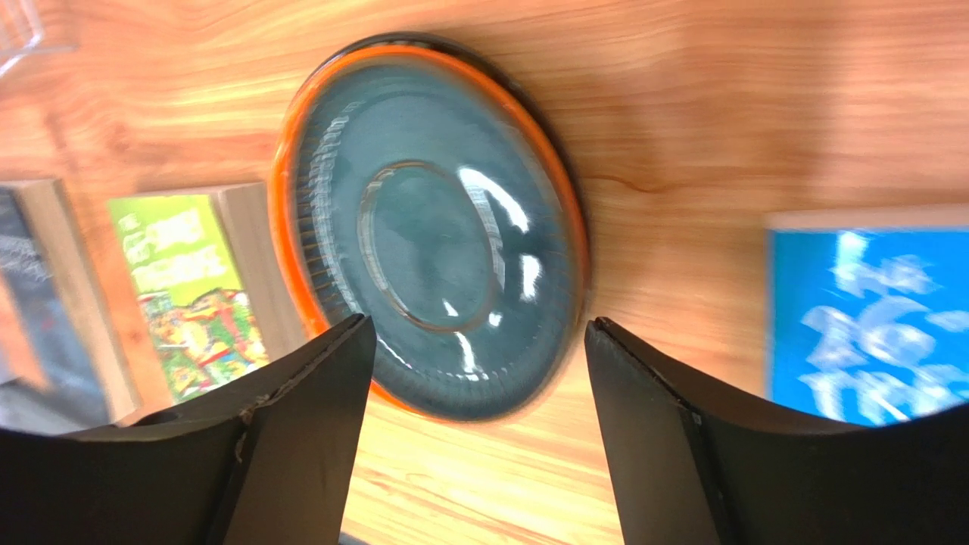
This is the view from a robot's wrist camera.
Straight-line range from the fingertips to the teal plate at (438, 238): 5.8 cm.
